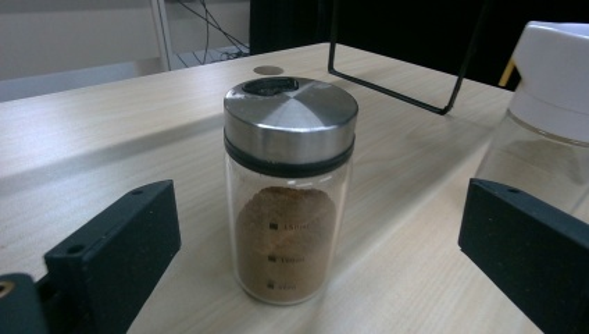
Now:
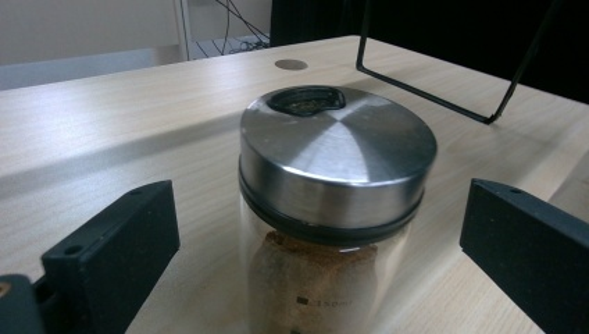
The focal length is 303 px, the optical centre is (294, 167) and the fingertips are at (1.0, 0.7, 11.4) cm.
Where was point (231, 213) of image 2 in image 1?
[219, 194]
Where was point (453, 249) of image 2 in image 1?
[405, 213]
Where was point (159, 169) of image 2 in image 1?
[152, 163]
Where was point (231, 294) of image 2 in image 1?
[223, 253]
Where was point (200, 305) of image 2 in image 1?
[197, 262]
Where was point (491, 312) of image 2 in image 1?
[432, 255]
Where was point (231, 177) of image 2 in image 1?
[218, 166]
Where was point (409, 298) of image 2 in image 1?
[368, 249]
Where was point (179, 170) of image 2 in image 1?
[171, 163]
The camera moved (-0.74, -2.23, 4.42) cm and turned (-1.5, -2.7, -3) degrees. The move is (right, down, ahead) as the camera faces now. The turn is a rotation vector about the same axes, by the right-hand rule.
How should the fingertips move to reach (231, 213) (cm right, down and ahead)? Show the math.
Same point in image 1: (219, 194)
Lens distortion: small
With the camera's turn undone = (219, 194) rotated by (1.5, 2.7, 3) degrees = (233, 182)
Shift in y = 182 - 213 = -31 px
Pixels from centre = 182 - 167 = 15 px
Depth = (focal length * move down - pixels from centre * move ahead) / shift = (303 * (-2.23) - 15 * 4.42) / (-31) = (-675.69 - 66.3) / (-31) = -741.99 / (-31) = 23.9 cm
Right of the camera = (x - centre x) * depth / focal length = (231 - 294) * 23.9 / 303 = -5.0 cm
Down from the camera = (y - centre y) * depth / focal length = (213 - 167) * 23.9 / 303 = 3.6 cm
From the fingertips = (right, down, depth) - fingertips = (-5.0, 3.6, 23.9) - (1.0, 0.7, 11.4) = (-6.0, 2.9, 12.5) cm
Would the fingertips close on that exact spot? no
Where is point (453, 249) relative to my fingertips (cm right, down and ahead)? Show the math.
Same point in image 1: (405, 213)
Lens distortion: small
With the camera's turn undone = (405, 213) rotated by (1.5, 2.7, 3) degrees = (419, 212)
Shift in y = 212 - 249 = -37 px
Pixels from centre = 212 - 167 = 45 px
Depth = (focal length * move down - pixels from centre * move ahead) / shift = (303 * (-2.23) - 45 * 4.42) / (-37) = (-675.69 - 198.9) / (-37) = -874.59 / (-37) = 23.6 cm
Right of the camera: about 12.5 cm
Down from the camera: about 6.5 cm
From the fingertips = (right, down, depth) - fingertips = (12.5, 6.5, 23.6) - (1.0, 0.7, 11.4) = (11.5, 5.8, 12.2) cm
Would the fingertips close on that exact spot? no
